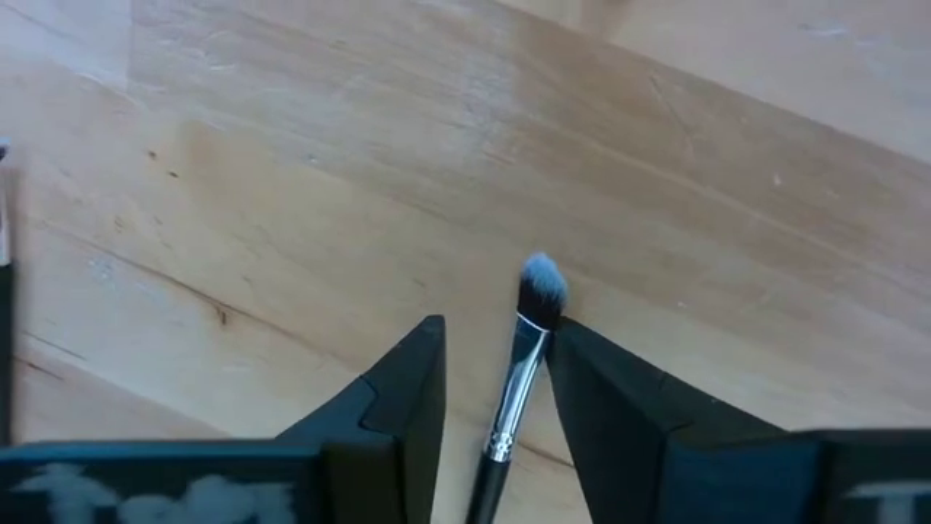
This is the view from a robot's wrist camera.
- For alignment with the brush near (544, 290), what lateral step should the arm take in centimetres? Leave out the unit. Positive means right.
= +0.8
